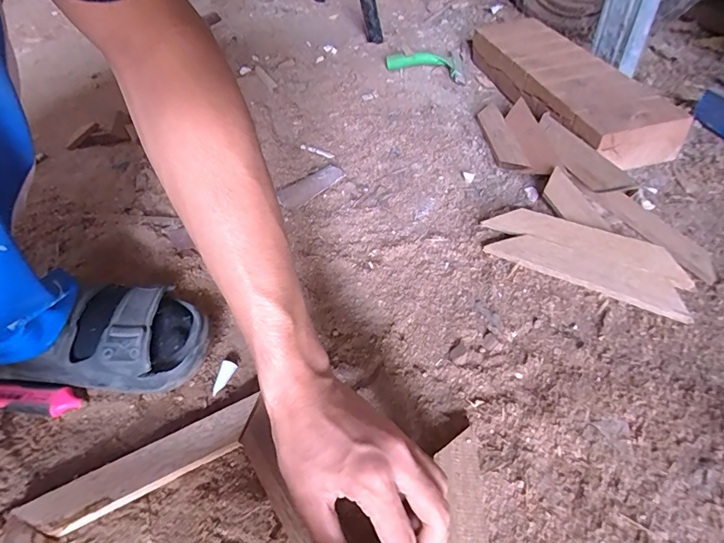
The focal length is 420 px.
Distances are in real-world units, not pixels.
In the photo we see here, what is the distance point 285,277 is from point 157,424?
22.0 cm

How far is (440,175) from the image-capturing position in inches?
24.44

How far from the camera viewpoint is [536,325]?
42.1 cm

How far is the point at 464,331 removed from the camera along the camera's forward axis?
423 mm

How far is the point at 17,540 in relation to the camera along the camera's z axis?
1.054 ft

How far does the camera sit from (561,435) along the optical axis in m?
0.340

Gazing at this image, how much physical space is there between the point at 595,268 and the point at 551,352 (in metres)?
0.109

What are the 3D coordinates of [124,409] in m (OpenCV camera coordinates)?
(-0.225, 0.131, 0.398)

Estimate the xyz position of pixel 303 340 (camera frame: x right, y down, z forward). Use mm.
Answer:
(-41, 48, 292)

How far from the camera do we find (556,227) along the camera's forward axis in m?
0.475

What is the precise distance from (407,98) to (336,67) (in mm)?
177

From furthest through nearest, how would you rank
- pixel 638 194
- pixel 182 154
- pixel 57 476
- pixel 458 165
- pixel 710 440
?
1. pixel 458 165
2. pixel 638 194
3. pixel 57 476
4. pixel 710 440
5. pixel 182 154

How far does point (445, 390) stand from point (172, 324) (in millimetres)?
276

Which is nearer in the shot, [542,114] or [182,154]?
[182,154]

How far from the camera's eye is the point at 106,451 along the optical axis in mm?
370

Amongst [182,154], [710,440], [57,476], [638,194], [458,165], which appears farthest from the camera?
[458,165]

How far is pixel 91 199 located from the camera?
2.160 feet

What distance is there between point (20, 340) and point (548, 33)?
959mm

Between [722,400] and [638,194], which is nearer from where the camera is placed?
[722,400]

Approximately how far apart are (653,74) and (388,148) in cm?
56.9

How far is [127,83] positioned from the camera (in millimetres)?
265

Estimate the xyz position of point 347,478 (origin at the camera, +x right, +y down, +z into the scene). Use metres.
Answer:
(-0.009, 0.124, 0.252)

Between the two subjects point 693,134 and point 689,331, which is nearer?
point 689,331
